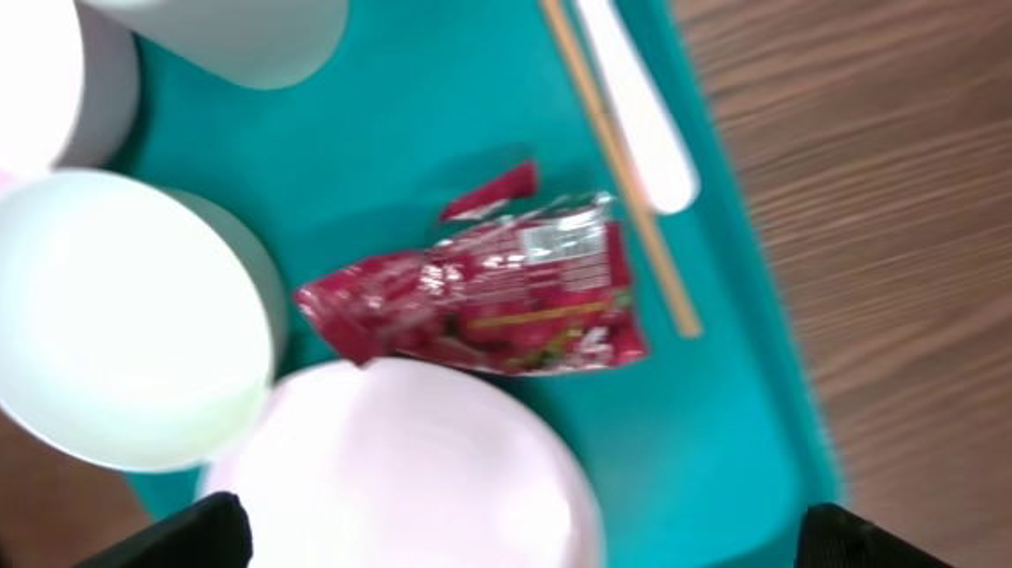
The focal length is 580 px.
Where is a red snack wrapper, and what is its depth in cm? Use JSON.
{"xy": [506, 302], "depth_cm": 23.5}
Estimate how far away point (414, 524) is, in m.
0.283
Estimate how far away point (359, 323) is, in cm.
23.3
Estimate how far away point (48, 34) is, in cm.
23.3
